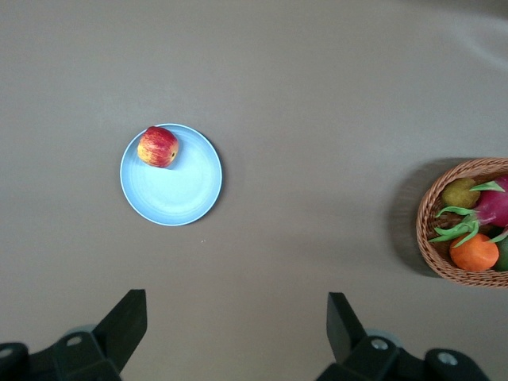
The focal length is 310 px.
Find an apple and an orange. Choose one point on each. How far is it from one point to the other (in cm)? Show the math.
Apple: pixel (157, 147), depth ≈ 54.7 cm
Orange: pixel (477, 254), depth ≈ 55.4 cm
Gap across the image ≈ 60.9 cm
Depth gap = 55.4 - 54.7 = 0.7 cm
Total distance = √(gap across the image² + depth gap²) = √(60.9² + 0.7²) = 60.9 cm
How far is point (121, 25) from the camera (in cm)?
59.3
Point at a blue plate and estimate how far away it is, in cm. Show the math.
Location: (175, 194)
Edges: (120, 175), (221, 175)
Size in pixels = 221 - 120 = 101 px
Physical size ≈ 20.1 cm
Depth = focal length · physical size / size in pixels = 310 · 20.1 / 101 = 61.7 cm
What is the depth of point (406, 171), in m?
0.620
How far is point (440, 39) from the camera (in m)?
0.591
